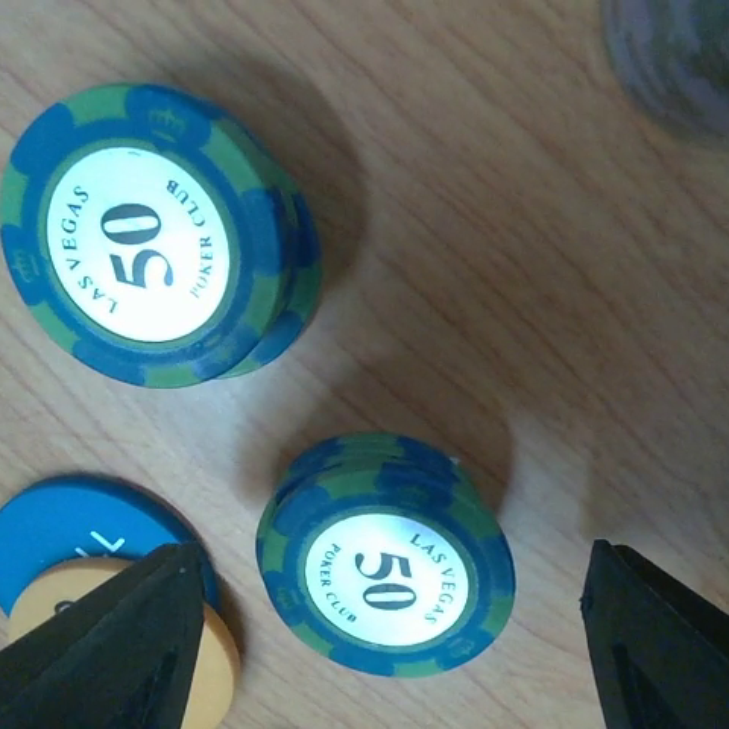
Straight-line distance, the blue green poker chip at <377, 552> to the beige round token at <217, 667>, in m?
0.05 m
